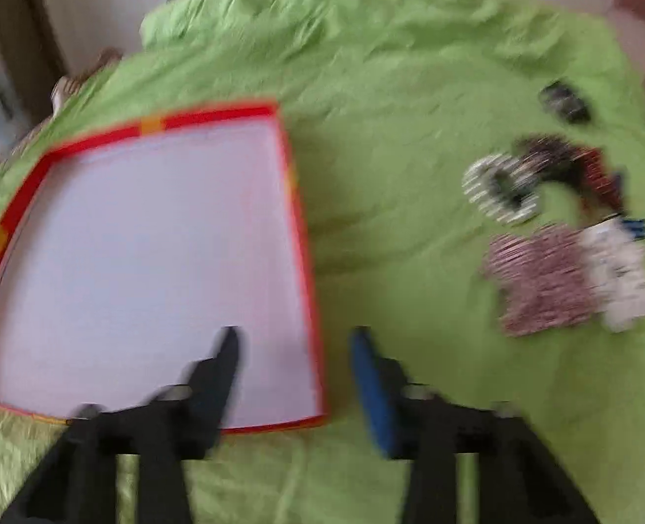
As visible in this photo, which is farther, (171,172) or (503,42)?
(503,42)

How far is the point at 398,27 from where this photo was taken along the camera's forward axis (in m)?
0.370

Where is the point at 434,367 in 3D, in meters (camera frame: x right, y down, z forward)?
(0.056, 0.052, 0.136)

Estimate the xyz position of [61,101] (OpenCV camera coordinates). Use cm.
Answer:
(-47.9, -30.2, 34.7)

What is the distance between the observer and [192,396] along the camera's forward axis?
0.073 meters

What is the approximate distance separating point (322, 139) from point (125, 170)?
0.176 meters

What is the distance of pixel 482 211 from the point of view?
20.1 cm

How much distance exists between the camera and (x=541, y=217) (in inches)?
7.73

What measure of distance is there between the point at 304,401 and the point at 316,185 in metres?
0.146

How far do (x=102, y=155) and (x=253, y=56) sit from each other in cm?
26.7

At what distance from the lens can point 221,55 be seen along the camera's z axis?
0.348 m

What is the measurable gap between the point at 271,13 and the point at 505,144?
41.5 centimetres

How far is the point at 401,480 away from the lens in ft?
0.338

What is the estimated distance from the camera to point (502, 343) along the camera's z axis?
141mm

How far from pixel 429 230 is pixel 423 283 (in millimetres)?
41

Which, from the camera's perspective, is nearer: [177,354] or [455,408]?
[455,408]

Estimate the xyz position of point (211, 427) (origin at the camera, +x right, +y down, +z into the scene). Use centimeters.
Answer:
(-3.0, 4.7, 7.2)

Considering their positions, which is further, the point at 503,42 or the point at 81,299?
the point at 503,42

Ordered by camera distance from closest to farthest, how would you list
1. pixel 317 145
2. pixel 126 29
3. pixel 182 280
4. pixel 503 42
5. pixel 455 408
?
pixel 455 408, pixel 182 280, pixel 317 145, pixel 503 42, pixel 126 29

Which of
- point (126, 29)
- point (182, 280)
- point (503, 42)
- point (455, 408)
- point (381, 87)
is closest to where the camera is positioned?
point (455, 408)

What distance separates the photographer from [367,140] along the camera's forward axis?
9.82 inches

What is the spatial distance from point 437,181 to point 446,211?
1.28 inches

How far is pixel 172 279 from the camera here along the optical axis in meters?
0.158
